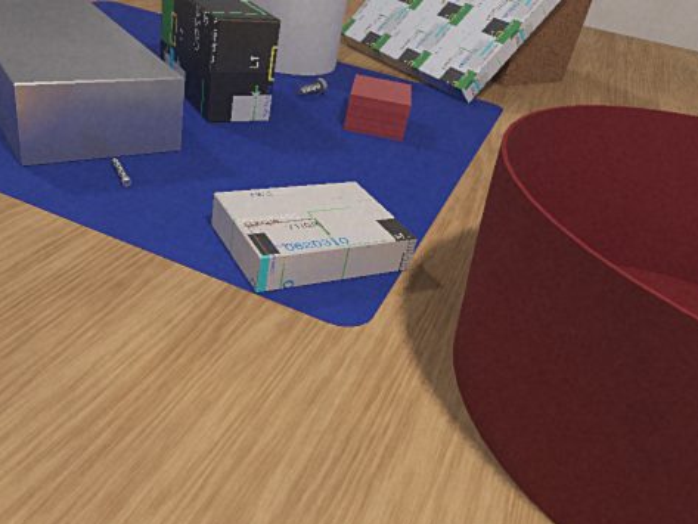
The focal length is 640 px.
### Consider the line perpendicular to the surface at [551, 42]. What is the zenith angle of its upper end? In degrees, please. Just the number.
90

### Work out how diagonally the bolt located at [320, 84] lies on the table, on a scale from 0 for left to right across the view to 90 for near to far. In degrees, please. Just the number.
52

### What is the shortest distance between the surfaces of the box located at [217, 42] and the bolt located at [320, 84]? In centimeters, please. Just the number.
4.1

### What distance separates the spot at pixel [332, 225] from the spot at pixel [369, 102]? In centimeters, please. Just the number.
16.4

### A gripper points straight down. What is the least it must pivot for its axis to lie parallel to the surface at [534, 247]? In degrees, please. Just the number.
3

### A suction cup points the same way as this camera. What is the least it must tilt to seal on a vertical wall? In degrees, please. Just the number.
31

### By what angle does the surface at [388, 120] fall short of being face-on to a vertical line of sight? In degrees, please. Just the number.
90

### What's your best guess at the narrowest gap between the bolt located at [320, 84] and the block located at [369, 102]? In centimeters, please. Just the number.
2.4

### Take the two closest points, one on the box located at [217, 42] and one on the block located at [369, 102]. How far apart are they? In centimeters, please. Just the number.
5.0

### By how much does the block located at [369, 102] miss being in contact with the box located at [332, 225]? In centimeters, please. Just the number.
11.5

